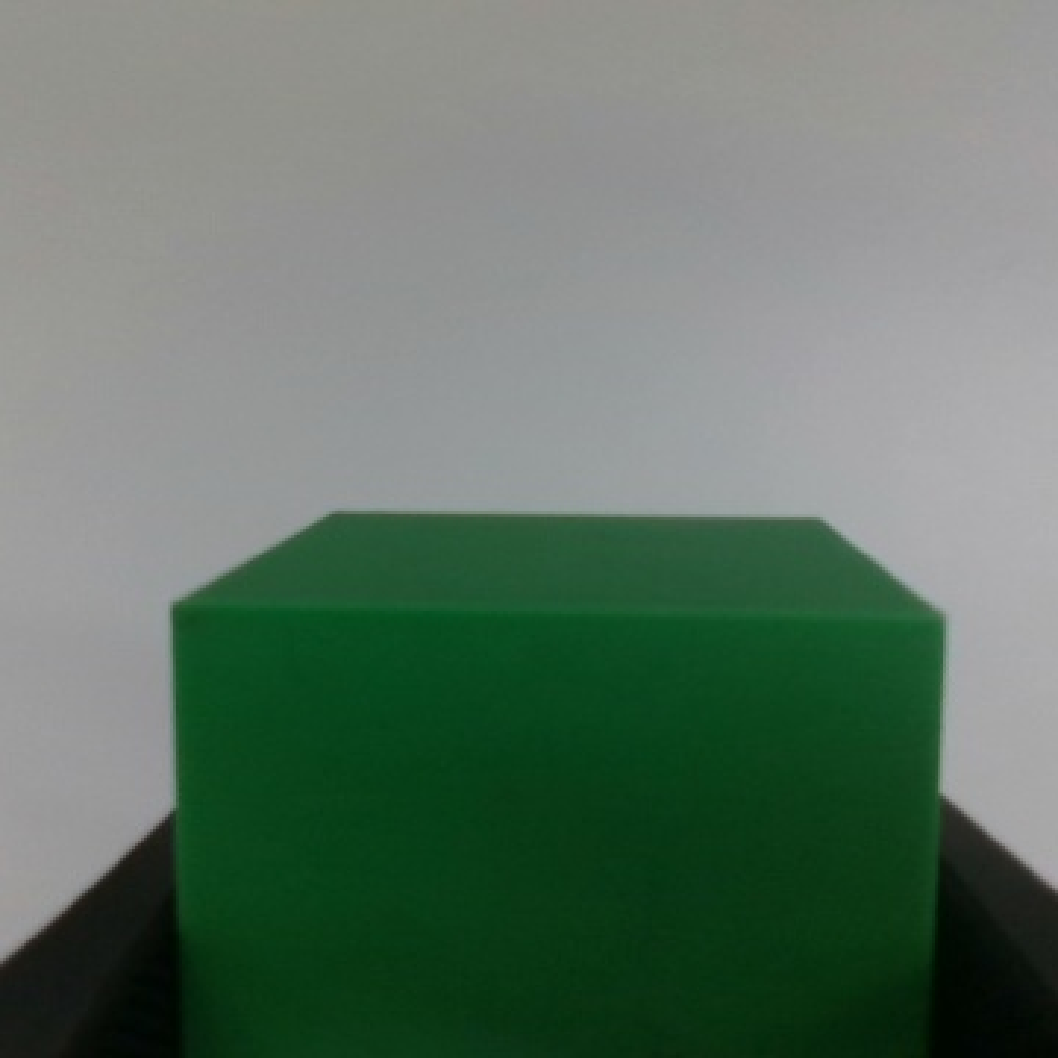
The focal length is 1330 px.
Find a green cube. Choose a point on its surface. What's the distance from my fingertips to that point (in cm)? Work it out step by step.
Where the fingertips would meet: pixel (585, 881), depth ≈ 11.9 cm
Green cube: pixel (559, 733), depth ≈ 9.6 cm
Ahead = object depth − fingertip depth = 9.6 − 11.9 = -2.3 cm
Right of the fingertips ≈ -0.3 cm
Down from the fingertips ≈ -1.7 cm
Total distance = √(ahead² + right² + down²) = √((-2.3)² + (-0.3)² + (-1.7)²) = 2.9 cm
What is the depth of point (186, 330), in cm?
31.6
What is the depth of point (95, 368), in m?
0.32
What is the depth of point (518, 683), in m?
0.10
